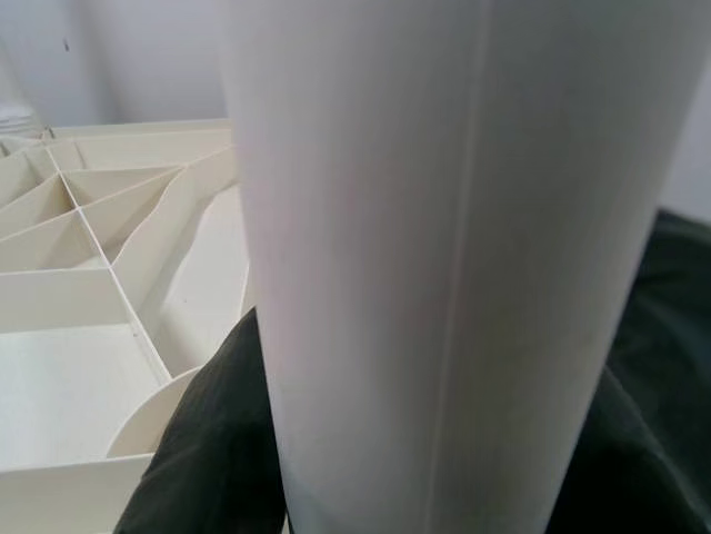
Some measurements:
Question: The spot at (151,280) or the leg seen at (467,268): which one is farther away from the camera? Format: JSON
Answer: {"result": "spot at (151,280)"}

Question: The spot at (348,52) or the spot at (280,425): which one is farther away from the camera? Format: JSON
Answer: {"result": "spot at (280,425)"}

Question: The spot at (150,181) or the spot at (454,309): which one is farther away from the camera? Format: JSON
Answer: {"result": "spot at (150,181)"}

Question: So is the spot at (298,115) further from the camera than 2 cm, would you say? Format: JSON
Answer: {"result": true}

Question: So how far is the spot at (329,201) from the leg seen at (467,268)? [cm] Format: JSON
Answer: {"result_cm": 1.6}

